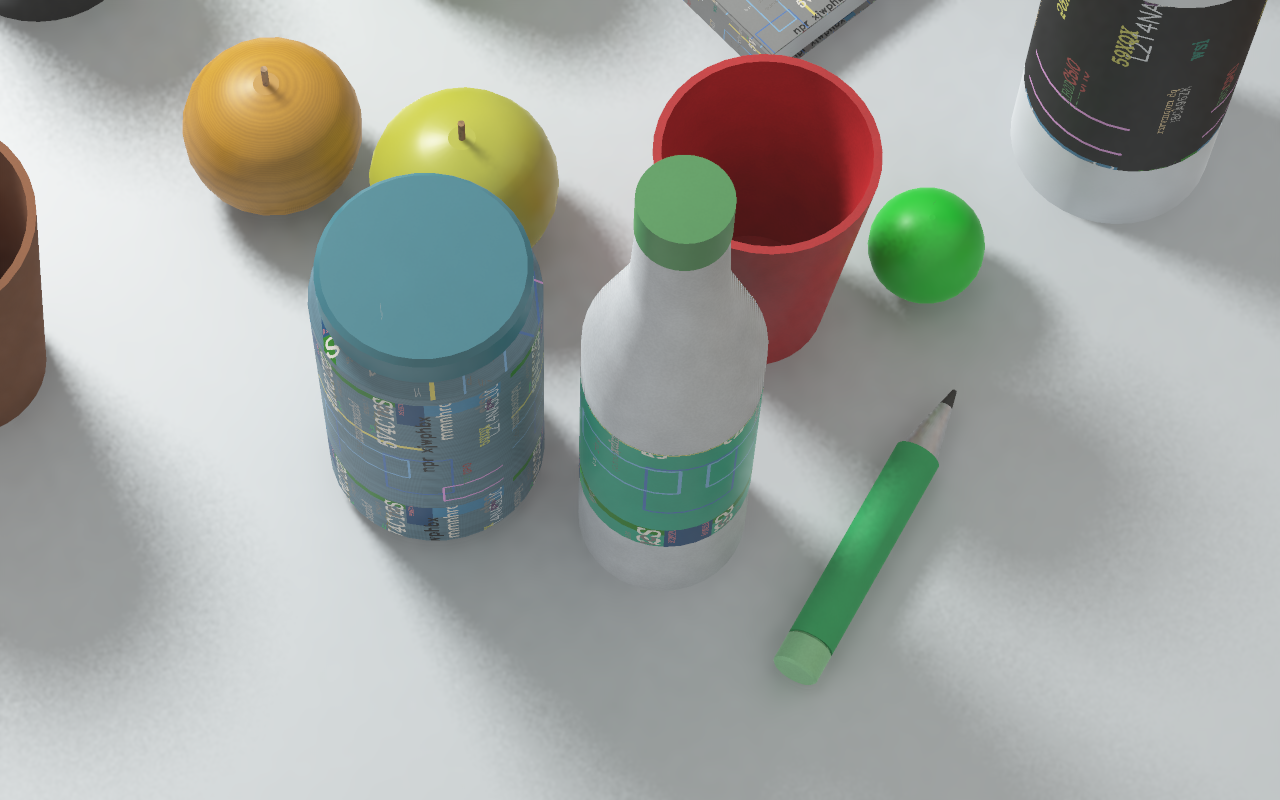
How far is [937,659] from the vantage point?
3.720ft

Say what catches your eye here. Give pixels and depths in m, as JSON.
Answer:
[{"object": "jar", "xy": [430, 355], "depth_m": 1.024}, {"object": "bottle", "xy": [671, 388], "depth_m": 1.007}]

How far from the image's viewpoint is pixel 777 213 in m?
1.186

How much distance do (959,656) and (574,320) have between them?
0.622 ft

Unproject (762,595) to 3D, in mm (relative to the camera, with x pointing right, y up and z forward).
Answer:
(43, -69, 1143)

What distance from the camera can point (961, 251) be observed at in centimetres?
116.3

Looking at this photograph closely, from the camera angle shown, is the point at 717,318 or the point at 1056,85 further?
the point at 1056,85

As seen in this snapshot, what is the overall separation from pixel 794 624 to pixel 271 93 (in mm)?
267

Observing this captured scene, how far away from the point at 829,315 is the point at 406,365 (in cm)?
22.2

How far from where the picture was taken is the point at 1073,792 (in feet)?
3.655

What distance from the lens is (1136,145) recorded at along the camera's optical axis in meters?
1.158

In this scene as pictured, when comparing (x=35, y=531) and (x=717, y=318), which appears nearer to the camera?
(x=717, y=318)

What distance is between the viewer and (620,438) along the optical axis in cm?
104.0

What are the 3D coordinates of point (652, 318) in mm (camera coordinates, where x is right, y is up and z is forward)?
(4, 25, 988)

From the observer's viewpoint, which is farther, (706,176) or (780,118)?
(780,118)

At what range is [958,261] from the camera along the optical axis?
116.3cm

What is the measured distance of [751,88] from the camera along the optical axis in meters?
1.124

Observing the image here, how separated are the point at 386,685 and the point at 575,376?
0.137 metres
